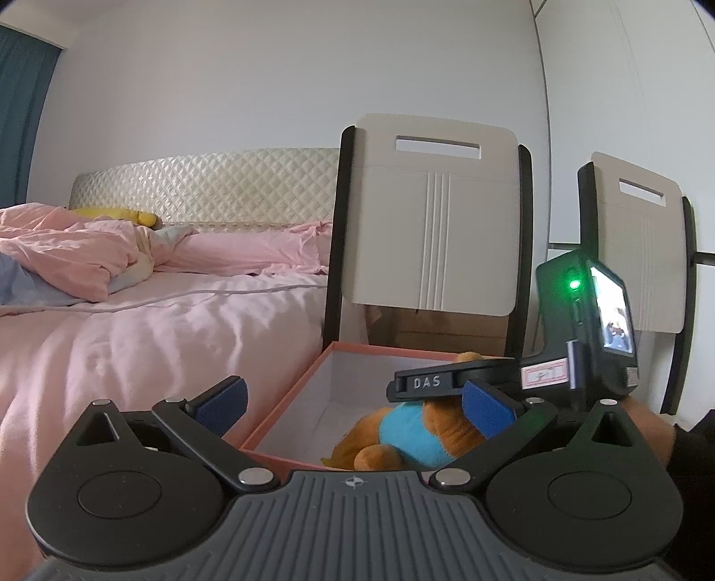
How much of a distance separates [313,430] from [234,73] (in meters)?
1.696

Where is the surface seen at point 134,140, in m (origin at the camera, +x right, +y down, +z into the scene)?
(-1.230, -0.897, 1.420)

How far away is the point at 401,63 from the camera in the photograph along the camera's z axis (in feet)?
4.152

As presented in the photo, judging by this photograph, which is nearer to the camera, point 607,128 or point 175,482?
point 175,482

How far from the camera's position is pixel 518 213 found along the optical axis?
0.511 m

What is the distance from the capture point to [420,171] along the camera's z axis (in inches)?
20.83

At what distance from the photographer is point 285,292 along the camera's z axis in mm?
630

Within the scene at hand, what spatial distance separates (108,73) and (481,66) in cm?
228.1

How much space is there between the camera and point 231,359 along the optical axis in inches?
12.16

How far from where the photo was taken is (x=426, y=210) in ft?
1.743

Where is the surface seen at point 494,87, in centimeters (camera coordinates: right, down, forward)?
(65.5, -99.8, 123.5)

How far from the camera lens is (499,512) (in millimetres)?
47

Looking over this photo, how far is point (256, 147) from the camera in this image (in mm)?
1376

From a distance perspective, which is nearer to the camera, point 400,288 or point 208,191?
point 400,288

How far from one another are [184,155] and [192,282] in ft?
3.600

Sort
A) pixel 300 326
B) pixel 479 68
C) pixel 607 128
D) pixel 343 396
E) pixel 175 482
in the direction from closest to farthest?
pixel 175 482 → pixel 300 326 → pixel 343 396 → pixel 607 128 → pixel 479 68

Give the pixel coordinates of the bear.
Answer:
(411,434)

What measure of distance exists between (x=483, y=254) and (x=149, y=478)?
549mm

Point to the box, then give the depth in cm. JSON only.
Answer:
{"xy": [286, 402], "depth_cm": 31.9}
